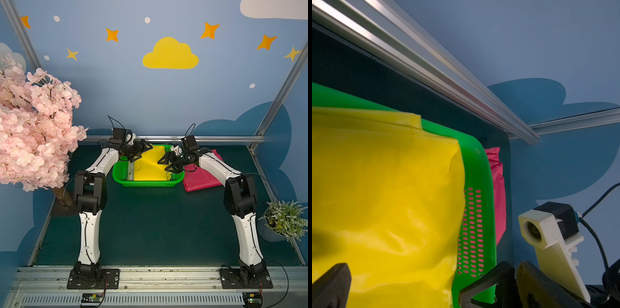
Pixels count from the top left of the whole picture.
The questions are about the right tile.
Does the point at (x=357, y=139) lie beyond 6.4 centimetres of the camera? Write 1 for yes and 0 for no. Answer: 1
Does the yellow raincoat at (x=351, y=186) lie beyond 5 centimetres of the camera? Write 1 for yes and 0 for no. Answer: 1
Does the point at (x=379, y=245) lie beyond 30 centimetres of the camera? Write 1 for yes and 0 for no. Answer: 0
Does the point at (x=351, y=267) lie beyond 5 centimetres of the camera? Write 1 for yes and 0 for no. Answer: 1
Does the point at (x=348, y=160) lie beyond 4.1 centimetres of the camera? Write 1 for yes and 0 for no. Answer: 1
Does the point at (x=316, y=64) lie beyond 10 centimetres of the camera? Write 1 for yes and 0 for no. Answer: 1
